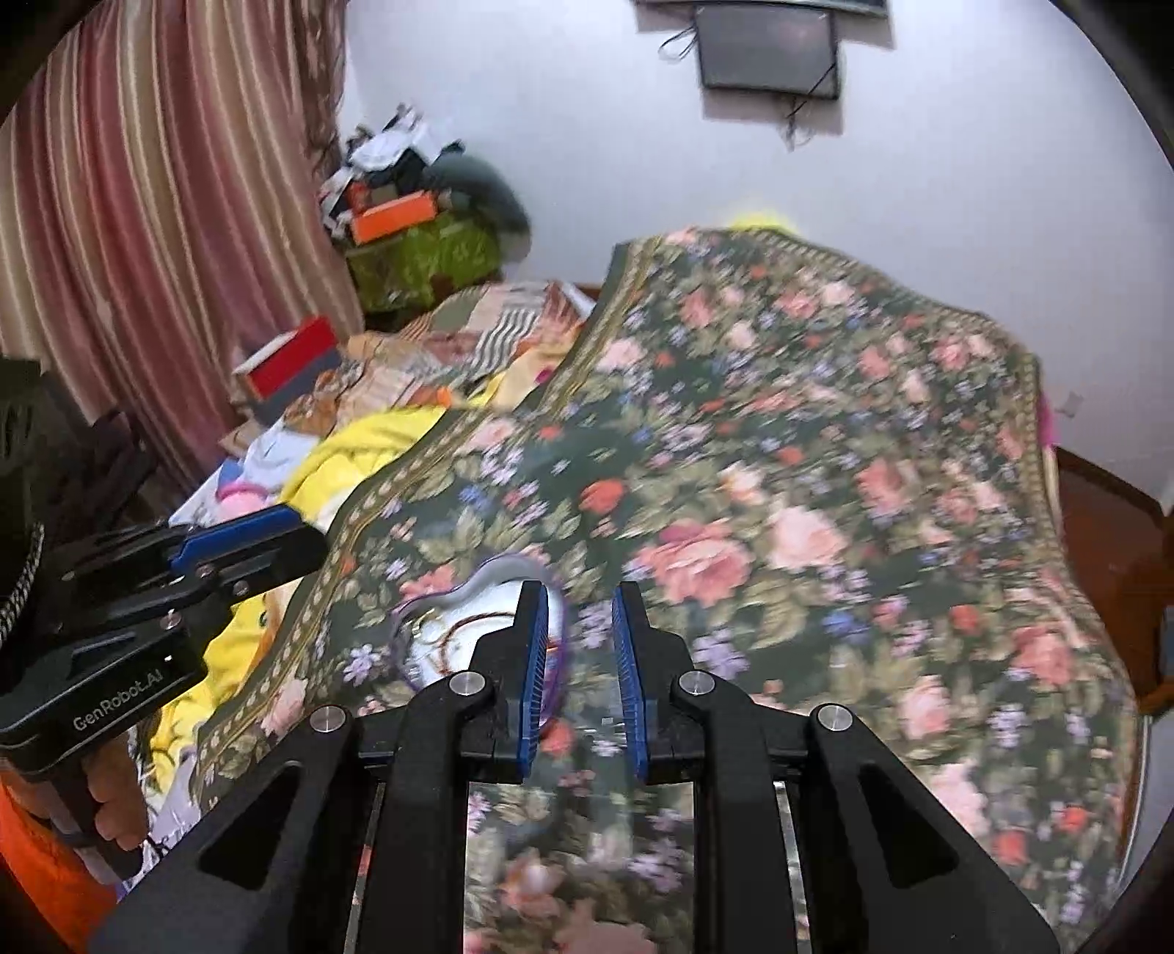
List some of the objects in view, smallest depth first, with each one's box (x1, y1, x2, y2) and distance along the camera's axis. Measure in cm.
- yellow cloth: [150, 374, 505, 793]; 43.8 cm
- red box: [234, 316, 338, 400]; 89.1 cm
- plaid blanket: [283, 282, 582, 438]; 89.5 cm
- yellow cloth: [730, 211, 799, 236]; 108.1 cm
- orange box: [351, 192, 438, 244]; 115.2 cm

